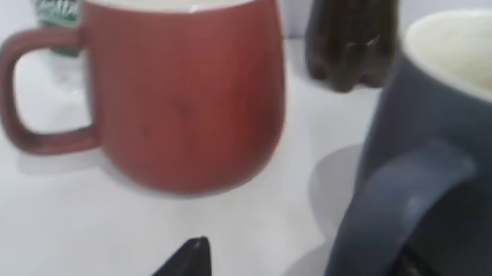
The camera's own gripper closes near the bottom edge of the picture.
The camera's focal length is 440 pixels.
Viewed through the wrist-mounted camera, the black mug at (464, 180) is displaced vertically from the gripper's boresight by 2.8 cm up.
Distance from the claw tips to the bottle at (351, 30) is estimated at 18.3 cm.
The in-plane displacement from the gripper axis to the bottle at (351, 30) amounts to 3.9 cm right and 4.4 cm up.
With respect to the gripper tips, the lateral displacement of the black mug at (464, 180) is 4.1 cm right.
